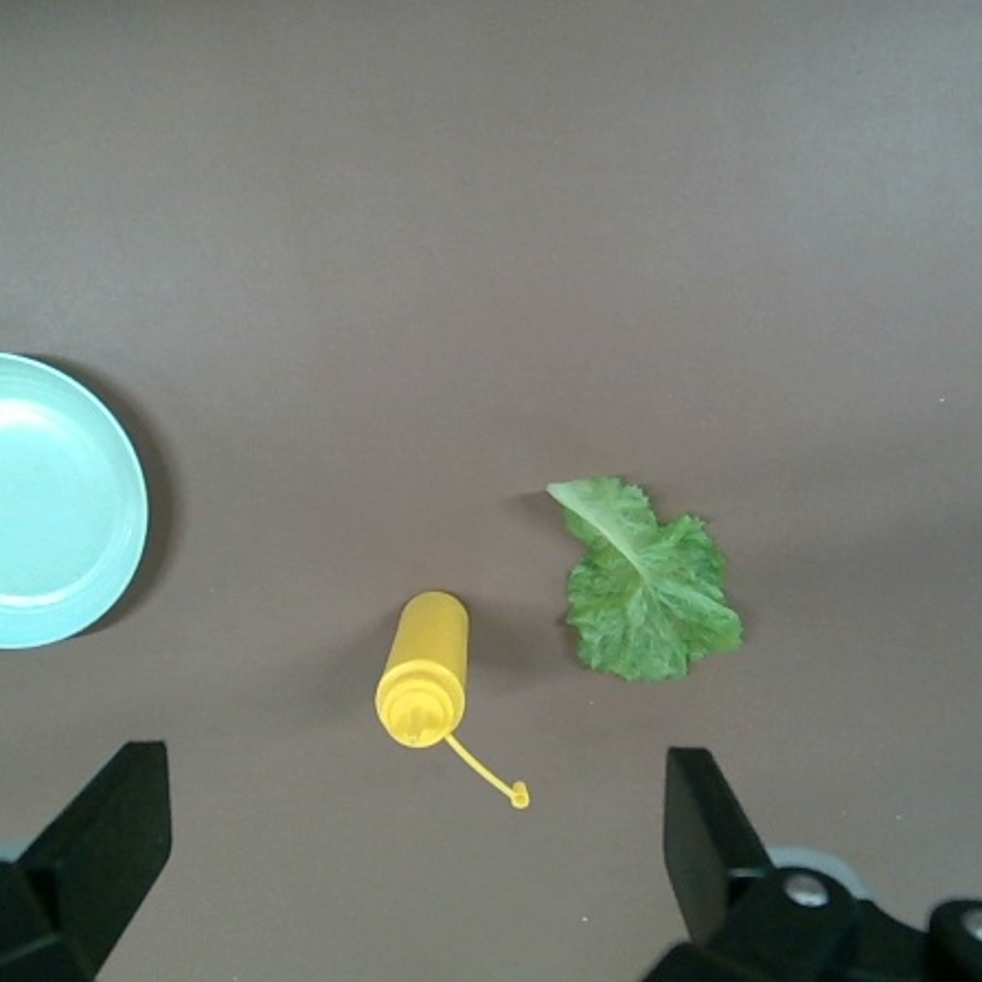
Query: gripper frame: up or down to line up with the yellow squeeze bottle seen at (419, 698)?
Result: down
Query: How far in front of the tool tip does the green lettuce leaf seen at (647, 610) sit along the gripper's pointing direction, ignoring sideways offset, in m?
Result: 0.399 m
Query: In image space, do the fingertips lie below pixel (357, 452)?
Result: yes
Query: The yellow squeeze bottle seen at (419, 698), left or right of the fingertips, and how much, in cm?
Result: 1.9 cm left
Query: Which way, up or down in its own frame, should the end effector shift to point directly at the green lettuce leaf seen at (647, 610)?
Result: down
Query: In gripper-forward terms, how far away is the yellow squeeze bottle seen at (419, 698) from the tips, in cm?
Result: 26.8 cm
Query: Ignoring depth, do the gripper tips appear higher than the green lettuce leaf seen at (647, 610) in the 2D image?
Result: no
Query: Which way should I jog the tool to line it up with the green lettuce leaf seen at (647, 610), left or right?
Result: right
